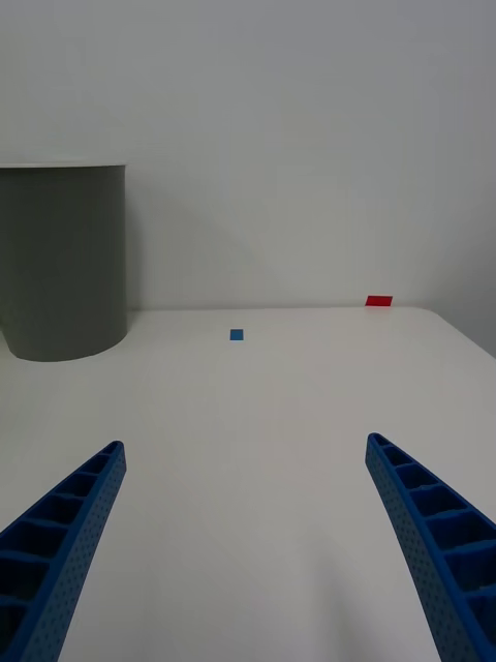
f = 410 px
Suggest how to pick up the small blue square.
If it's loose, pinch gently by its edges.
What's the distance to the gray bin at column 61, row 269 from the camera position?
about 48.0cm
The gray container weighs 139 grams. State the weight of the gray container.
139 grams
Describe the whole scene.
A mostly empty white surface sits against a plain pale wall. A dark gray container stands at the left, with a small blue square near the middle and a small red piece toward the back right. Two blue gripper fingers reach in from the lower corners.
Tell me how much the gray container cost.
I can't tell its price from a photo.
